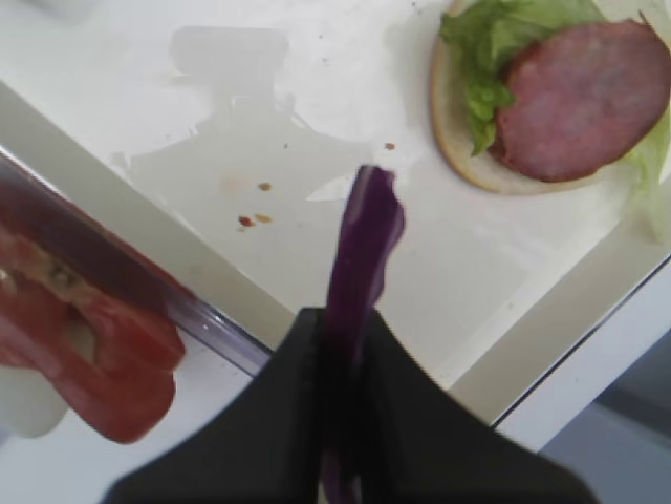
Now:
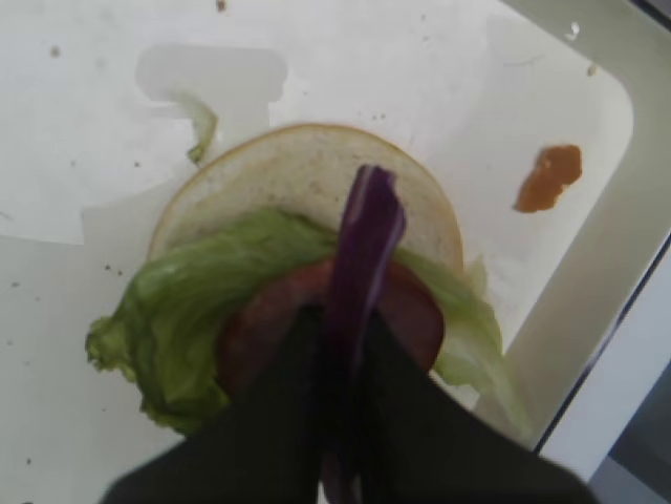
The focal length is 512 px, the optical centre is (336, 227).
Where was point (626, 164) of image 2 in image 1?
out of view
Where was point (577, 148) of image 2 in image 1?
out of view
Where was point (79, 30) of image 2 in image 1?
out of view
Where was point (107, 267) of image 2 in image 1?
[411, 1]
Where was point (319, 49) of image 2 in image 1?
out of view
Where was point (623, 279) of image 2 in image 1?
out of view
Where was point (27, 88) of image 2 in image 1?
out of view
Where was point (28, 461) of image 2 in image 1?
[285, 145]
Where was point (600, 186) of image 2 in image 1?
out of view
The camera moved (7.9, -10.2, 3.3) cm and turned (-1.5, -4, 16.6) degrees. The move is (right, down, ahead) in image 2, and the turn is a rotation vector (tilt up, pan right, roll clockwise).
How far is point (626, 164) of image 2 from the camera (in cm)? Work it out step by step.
Match in image 1: out of view, so can't triangulate
Estimated depth ≈ 16.8 cm
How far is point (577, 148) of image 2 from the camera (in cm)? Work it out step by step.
Match in image 1: out of view, so can't triangulate
Estimated depth ≈ 16.2 cm
